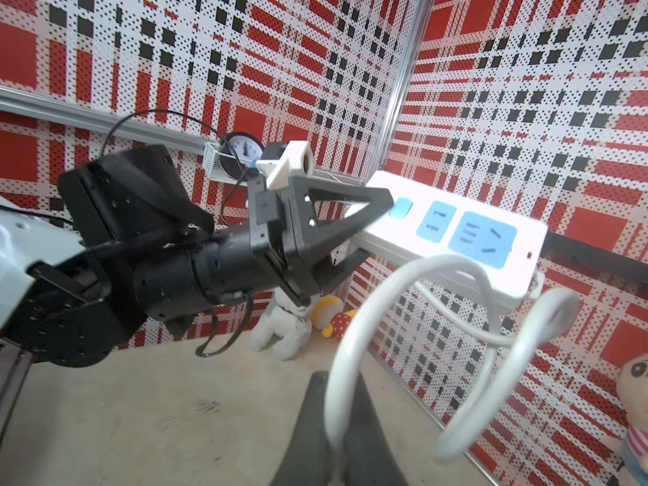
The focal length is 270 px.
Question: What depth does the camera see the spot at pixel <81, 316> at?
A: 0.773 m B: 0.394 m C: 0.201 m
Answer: C: 0.201 m

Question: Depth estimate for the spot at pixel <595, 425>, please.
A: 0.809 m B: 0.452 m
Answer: B: 0.452 m

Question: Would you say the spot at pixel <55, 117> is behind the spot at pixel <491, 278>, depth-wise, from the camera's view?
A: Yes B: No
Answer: A: Yes

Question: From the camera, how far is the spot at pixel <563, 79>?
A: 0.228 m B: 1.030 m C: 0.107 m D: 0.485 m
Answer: D: 0.485 m

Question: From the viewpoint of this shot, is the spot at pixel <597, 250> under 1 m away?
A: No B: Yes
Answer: B: Yes

